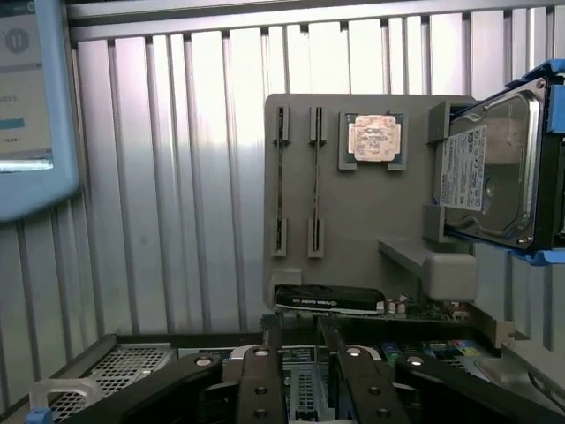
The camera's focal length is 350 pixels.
The scene depth at the blue-framed screen at <27, 105> is 13 inches.
Relative to the camera, the spot at pixel <474, 196> sits at a depth of 10 inches.
From the viewpoint of this photo, the spot at pixel <150, 330> is 15 inches away.
